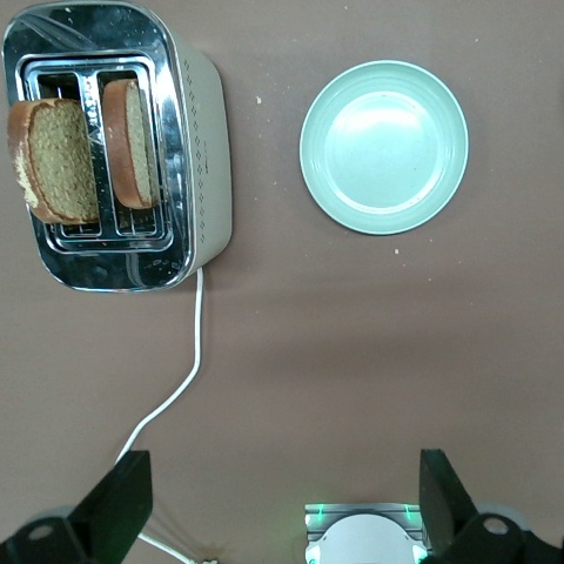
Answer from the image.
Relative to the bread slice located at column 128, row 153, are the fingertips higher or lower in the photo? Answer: lower
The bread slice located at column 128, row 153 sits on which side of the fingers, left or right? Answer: left
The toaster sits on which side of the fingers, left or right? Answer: left
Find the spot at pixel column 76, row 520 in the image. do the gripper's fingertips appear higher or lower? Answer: higher
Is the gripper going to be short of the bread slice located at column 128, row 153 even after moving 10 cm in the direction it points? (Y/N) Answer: Y
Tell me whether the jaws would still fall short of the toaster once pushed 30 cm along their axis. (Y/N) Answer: N
